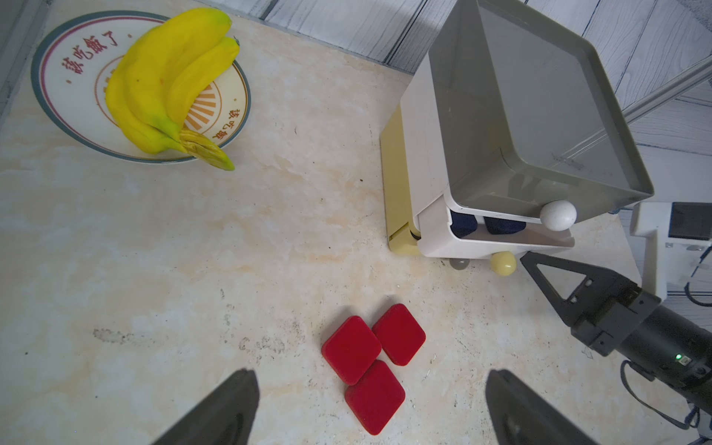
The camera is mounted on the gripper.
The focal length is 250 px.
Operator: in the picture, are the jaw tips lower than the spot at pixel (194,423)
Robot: no
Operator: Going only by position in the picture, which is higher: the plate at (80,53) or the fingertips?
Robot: the plate at (80,53)
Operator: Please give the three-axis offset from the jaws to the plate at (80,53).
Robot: 31.6 centimeters to the left; 13.3 centimeters up; 27.2 centimeters forward
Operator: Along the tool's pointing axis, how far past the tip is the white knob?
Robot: around 15.5 centimeters
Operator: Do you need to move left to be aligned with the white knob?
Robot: no
